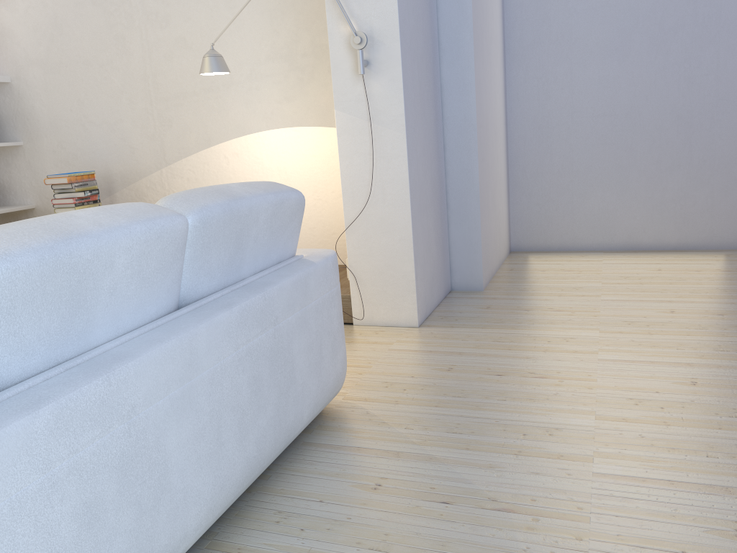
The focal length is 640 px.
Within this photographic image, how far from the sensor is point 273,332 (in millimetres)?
1795

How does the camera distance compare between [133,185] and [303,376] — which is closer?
[303,376]

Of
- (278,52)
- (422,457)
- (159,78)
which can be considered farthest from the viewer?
(159,78)

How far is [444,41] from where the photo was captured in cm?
352

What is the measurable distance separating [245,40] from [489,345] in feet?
7.96

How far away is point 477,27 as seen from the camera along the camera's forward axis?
357 cm

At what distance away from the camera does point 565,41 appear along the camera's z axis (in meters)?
4.37

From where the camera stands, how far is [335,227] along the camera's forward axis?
3.99 metres

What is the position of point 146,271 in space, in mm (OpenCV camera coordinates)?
(-501, -12, 1441)

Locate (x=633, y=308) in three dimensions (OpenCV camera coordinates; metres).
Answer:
(1.34, 0.16, 3.21)

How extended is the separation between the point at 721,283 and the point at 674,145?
120cm

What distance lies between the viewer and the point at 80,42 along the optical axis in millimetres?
4320

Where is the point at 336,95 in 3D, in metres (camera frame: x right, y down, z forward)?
(-0.15, -0.86, 3.05)

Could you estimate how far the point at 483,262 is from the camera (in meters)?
3.77

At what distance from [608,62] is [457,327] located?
238 centimetres

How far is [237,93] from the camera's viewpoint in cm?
401

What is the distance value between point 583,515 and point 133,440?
3.57ft

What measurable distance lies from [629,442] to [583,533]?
50 centimetres

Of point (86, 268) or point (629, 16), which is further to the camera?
point (629, 16)

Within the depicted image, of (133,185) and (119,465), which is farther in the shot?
(133,185)

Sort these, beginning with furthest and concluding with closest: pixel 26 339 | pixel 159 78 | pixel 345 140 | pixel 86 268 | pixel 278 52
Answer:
pixel 159 78, pixel 278 52, pixel 345 140, pixel 86 268, pixel 26 339

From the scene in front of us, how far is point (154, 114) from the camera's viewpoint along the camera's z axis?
14.0 feet

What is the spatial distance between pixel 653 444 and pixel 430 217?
5.82 ft
